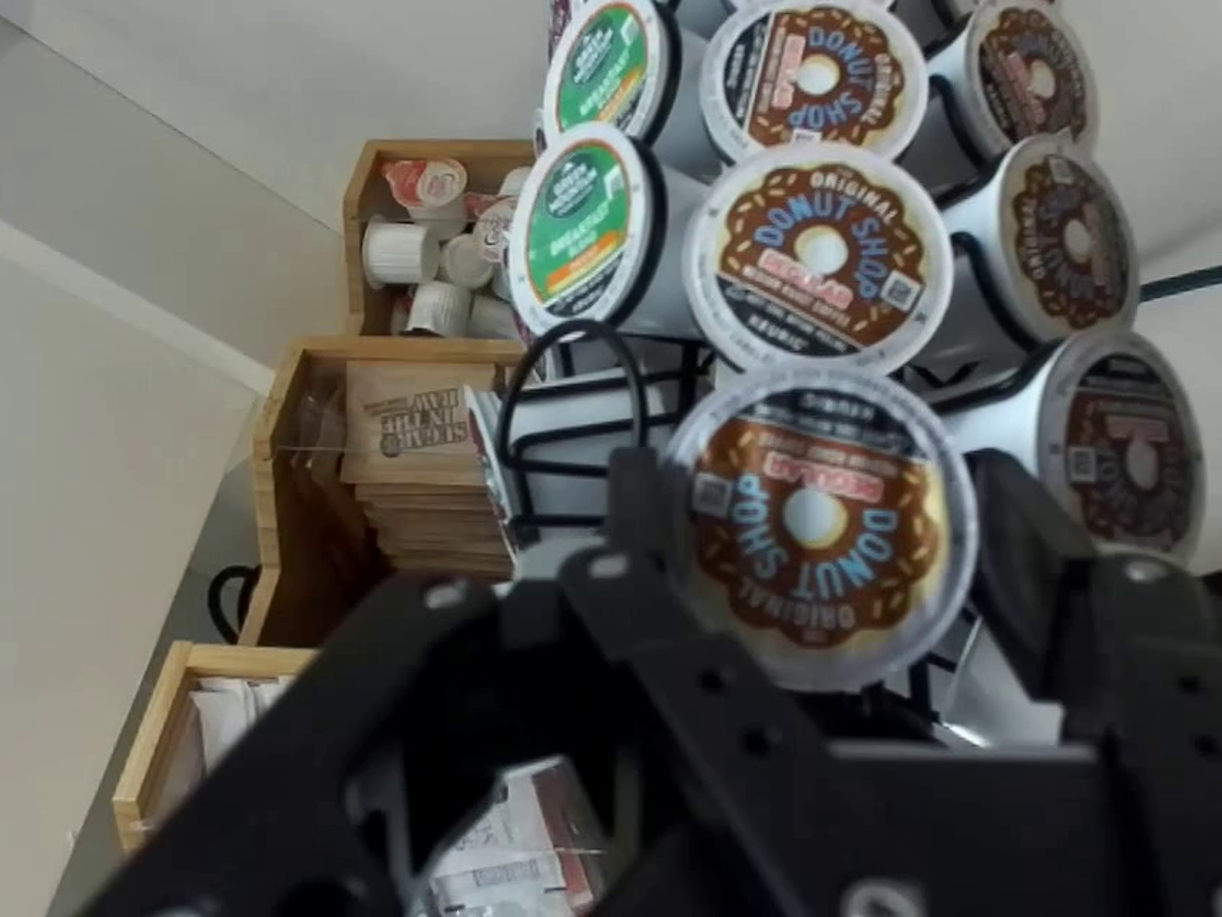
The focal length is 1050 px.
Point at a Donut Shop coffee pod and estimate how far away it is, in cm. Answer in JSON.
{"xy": [815, 565], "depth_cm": 16.2}
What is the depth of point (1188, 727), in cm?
9.1
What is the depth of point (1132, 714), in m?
0.09
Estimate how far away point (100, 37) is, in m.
0.50
